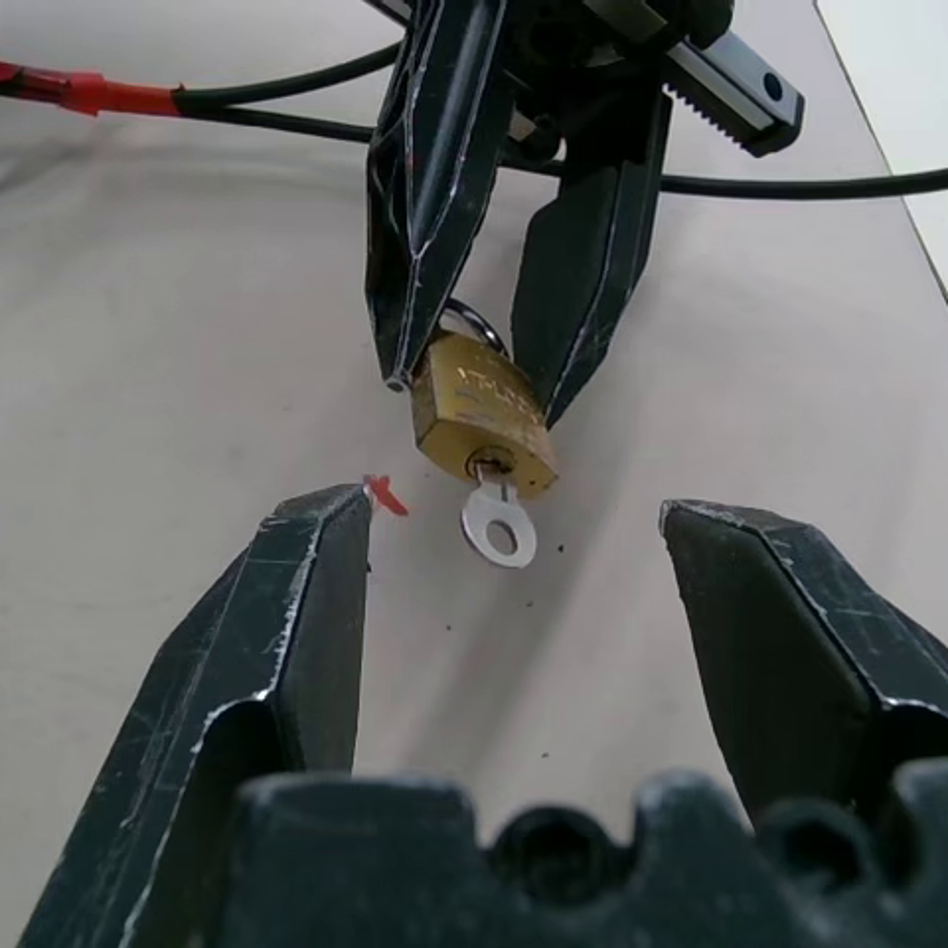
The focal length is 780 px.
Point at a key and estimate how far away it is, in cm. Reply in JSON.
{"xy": [500, 524], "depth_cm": 13.9}
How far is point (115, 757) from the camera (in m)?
0.060
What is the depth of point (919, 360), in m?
0.286
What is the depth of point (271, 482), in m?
0.213
